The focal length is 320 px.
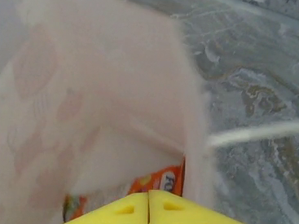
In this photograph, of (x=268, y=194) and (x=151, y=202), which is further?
(x=268, y=194)

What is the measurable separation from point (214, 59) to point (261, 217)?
0.703 feet

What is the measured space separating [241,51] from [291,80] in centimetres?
7.8

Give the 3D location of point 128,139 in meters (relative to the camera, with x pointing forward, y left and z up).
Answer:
(0.402, 0.027, -0.034)

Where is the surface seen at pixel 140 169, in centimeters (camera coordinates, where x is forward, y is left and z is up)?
(38.1, 1.1, -6.7)

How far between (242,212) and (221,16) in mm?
289

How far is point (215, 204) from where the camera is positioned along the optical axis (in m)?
0.36

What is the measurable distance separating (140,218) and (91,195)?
0.32 meters

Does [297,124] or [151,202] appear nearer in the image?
[151,202]

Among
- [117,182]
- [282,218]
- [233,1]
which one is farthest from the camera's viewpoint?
[233,1]

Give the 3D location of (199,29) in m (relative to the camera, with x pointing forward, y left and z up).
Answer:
(0.478, -0.077, 0.126)

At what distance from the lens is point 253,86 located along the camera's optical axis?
1.369ft

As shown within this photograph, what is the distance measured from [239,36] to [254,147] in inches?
6.72

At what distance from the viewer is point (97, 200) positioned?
37.4 cm

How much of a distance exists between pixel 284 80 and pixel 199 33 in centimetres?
14.0

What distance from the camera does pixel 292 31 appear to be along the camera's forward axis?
44.8cm

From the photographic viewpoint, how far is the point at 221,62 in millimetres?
443

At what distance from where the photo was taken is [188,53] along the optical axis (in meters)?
0.46

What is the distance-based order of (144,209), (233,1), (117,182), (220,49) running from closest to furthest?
(144,209), (117,182), (220,49), (233,1)

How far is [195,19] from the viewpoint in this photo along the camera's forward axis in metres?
0.49

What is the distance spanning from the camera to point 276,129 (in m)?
0.39

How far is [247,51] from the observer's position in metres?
0.45
